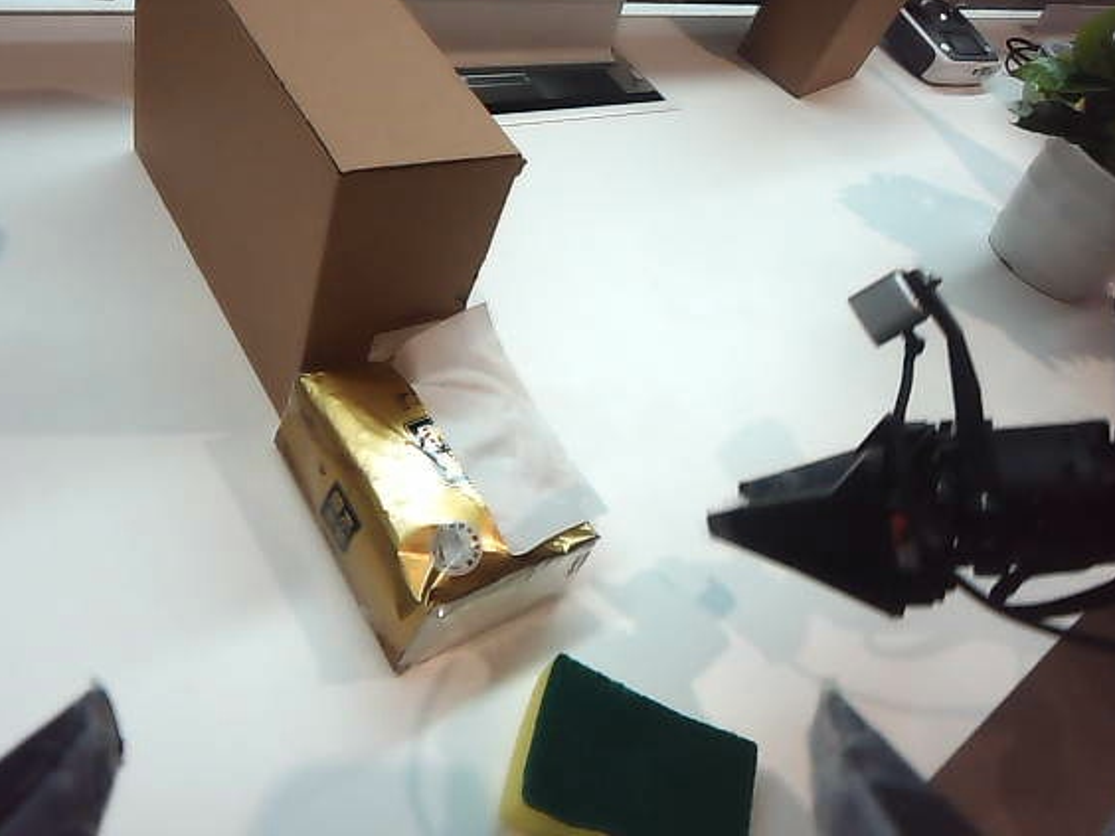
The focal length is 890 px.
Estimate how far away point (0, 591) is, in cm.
36.8
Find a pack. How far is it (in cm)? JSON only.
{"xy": [424, 512], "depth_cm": 39.3}
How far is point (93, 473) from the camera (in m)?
0.42
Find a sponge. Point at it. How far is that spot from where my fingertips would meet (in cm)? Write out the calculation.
Where the fingertips would meet: pixel (461, 723), depth ≈ 9.5 cm
Sponge: pixel (651, 757), depth ≈ 39.1 cm
Forward = object depth - fingertip depth = 39.1 - 9.5 = 29.6 cm
Right of the fingertips ≈ 5.4 cm
Down from the fingertips ≈ 13.3 cm
Straight-line distance = √(forward² + right² + down²) = √(29.6² + 5.4² + 13.3²) = 32.9 cm
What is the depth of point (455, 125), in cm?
39.5
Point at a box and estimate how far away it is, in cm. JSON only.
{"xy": [315, 127], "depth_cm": 36.1}
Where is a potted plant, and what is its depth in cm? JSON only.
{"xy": [1086, 182], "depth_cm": 81.4}
